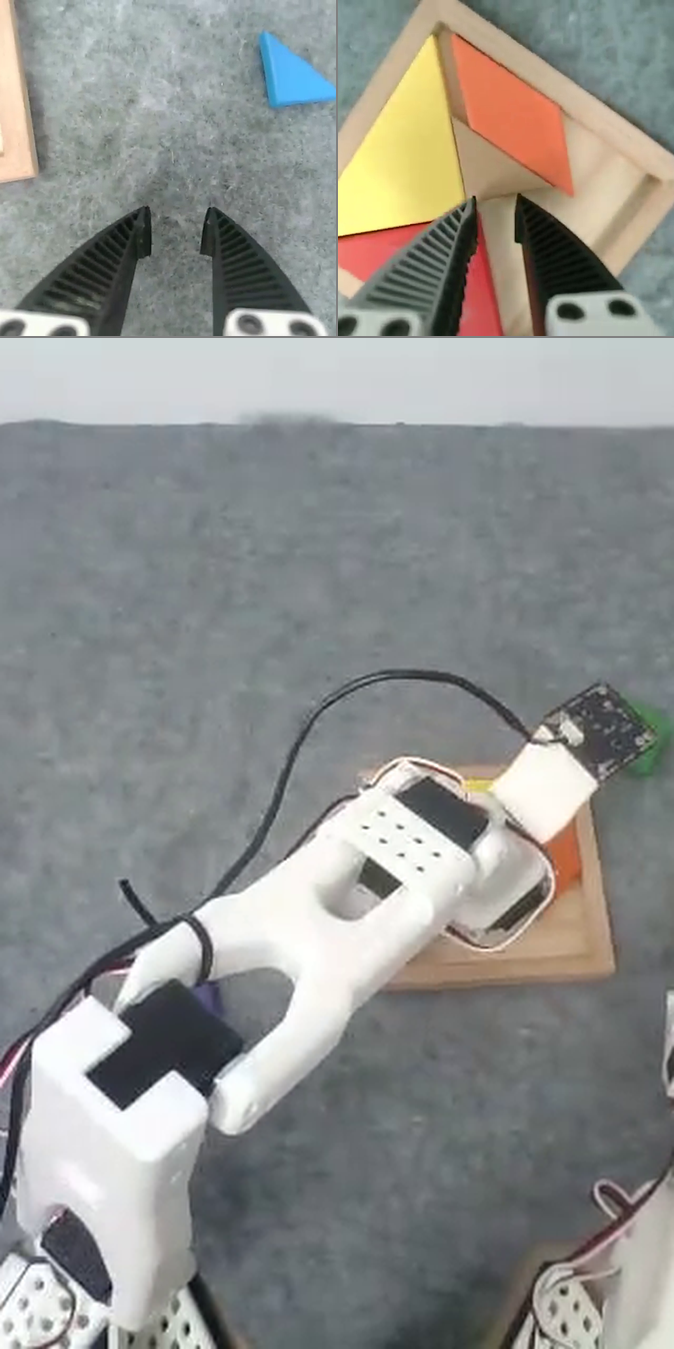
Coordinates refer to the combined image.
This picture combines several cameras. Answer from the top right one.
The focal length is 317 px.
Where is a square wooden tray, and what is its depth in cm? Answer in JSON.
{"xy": [623, 140], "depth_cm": 11.3}
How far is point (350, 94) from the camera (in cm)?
12.1
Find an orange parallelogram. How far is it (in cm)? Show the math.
Location: (511, 116)
Edge pixels: (492, 143), (531, 87)
Apparent size = √((531 - 492)² + (143 - 87)²) = 68 px
True size ≈ 2.4 cm
Depth = focal length × true size / apparent size = 317 × 2.4 / 68 = 11.2 cm
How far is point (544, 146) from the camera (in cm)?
11.6
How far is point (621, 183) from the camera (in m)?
0.118
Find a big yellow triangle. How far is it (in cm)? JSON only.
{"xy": [398, 174], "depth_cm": 11.9}
